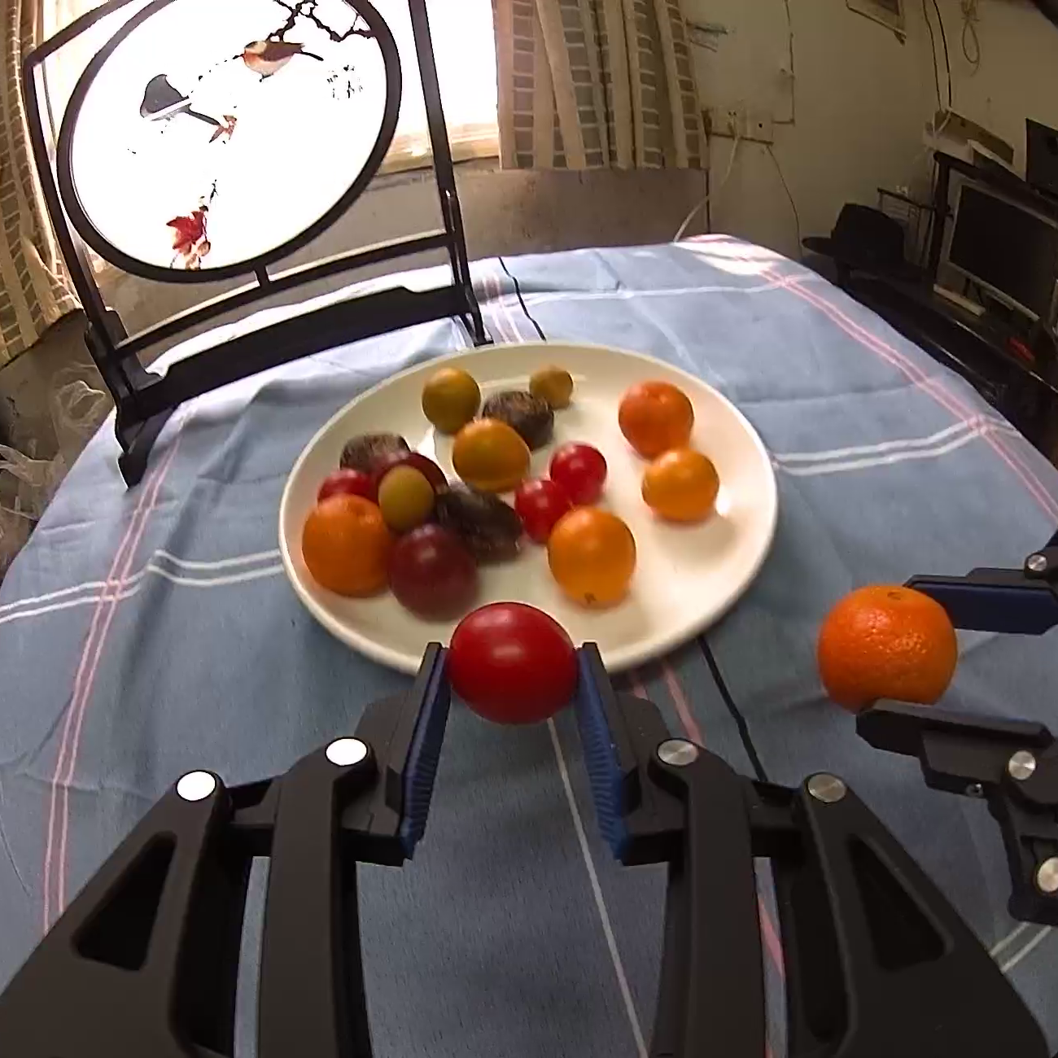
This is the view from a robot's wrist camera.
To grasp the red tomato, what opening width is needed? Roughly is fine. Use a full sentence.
Side to side, the width of the red tomato is about 3 cm.
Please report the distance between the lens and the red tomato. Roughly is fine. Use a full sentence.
Looking through the camera, the red tomato is about 11 cm away.
